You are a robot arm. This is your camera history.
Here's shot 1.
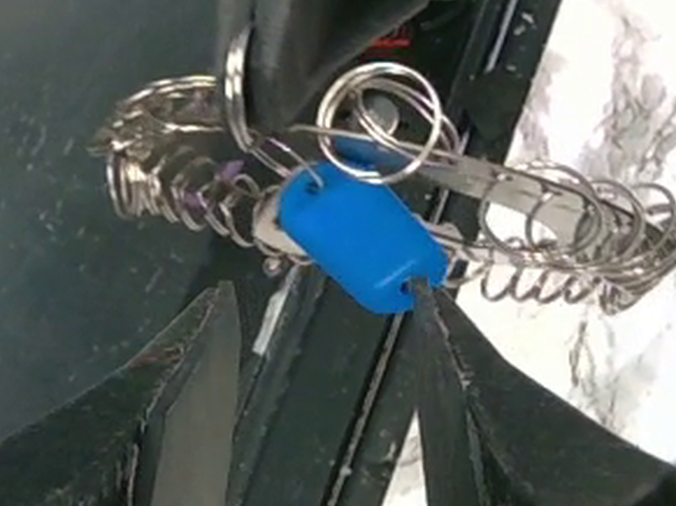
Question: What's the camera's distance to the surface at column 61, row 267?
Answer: 580 millimetres

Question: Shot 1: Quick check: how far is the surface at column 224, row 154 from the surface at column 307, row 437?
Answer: 325 millimetres

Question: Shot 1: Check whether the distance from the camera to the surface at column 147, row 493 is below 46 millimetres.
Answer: no

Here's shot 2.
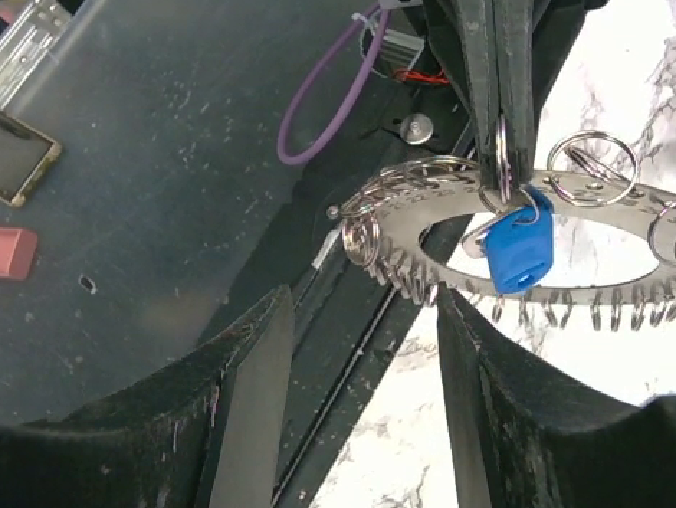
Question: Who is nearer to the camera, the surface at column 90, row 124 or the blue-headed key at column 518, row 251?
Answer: the blue-headed key at column 518, row 251

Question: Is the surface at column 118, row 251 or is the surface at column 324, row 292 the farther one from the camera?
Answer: the surface at column 118, row 251

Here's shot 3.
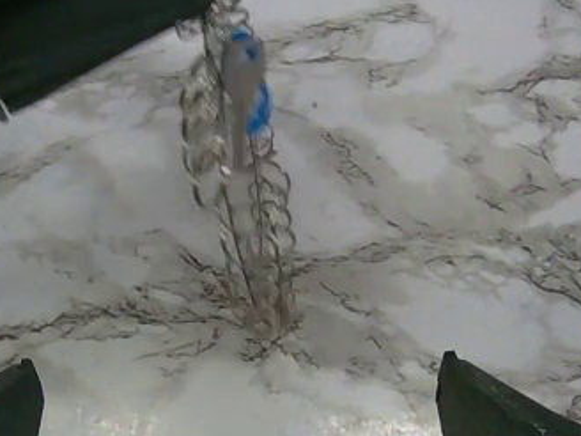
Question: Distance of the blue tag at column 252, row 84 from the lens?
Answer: 257 millimetres

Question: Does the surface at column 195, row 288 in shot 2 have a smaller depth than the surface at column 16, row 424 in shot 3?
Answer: no

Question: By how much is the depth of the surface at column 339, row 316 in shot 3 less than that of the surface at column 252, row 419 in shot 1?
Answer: 138 millimetres

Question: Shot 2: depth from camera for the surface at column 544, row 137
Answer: 447 millimetres

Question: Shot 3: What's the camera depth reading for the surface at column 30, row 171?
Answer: 393 millimetres

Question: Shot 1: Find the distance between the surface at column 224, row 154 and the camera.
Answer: 179 millimetres

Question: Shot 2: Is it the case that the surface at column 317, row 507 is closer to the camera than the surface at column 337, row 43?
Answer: yes

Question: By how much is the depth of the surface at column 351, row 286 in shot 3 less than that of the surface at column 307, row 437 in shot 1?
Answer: 122 millimetres

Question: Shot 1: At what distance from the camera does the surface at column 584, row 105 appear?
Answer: 480 millimetres

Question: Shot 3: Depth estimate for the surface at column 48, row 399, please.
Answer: 344 millimetres

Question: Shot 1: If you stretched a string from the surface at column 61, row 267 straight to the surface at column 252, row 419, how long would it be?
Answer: 174 millimetres

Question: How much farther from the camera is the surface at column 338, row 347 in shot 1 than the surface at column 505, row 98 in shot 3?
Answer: 93 millimetres

